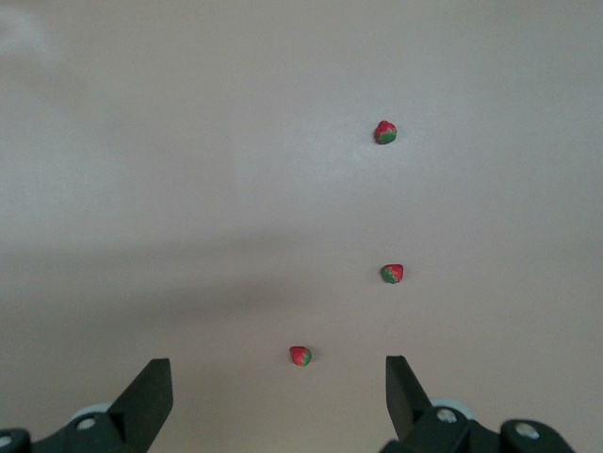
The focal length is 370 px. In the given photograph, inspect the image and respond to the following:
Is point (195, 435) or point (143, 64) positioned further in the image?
point (195, 435)

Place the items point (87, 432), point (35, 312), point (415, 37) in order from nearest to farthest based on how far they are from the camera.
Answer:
point (87, 432)
point (415, 37)
point (35, 312)

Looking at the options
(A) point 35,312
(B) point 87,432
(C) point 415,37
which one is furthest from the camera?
(A) point 35,312

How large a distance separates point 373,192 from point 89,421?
0.548m

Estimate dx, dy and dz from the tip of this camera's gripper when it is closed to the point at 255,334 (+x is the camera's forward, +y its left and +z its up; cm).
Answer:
(47.6, 7.4, -12.7)

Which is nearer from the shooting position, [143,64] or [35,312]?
[143,64]

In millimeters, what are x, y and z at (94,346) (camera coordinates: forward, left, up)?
(641, 371, -211)

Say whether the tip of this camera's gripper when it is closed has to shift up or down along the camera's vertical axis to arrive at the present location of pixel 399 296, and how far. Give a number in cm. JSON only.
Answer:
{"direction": "down", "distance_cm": 5.9}

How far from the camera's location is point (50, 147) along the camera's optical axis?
59.9cm

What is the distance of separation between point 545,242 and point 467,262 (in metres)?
0.138

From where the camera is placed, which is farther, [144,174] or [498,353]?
[498,353]

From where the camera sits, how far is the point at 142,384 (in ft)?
0.428

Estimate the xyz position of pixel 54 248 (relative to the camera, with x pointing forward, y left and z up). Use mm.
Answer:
(620, 429, -35)

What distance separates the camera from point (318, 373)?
2.128ft

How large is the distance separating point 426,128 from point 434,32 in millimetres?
151

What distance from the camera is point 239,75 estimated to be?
587mm

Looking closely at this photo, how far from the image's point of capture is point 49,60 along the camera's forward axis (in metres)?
0.583

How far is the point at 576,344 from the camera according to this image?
643mm

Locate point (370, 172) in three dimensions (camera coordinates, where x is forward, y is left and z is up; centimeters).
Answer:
(60.6, -11.1, 9.3)

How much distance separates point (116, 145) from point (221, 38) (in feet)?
0.807

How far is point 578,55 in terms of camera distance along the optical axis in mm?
580

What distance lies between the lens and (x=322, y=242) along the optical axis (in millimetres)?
620

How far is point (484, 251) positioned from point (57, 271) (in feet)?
2.421

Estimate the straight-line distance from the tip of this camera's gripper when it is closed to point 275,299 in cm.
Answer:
47.4

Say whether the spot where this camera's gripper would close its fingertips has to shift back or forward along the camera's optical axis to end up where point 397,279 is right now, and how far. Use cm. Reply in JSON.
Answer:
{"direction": "forward", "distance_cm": 44.1}

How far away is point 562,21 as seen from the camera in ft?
1.884

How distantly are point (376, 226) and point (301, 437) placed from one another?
0.409 m
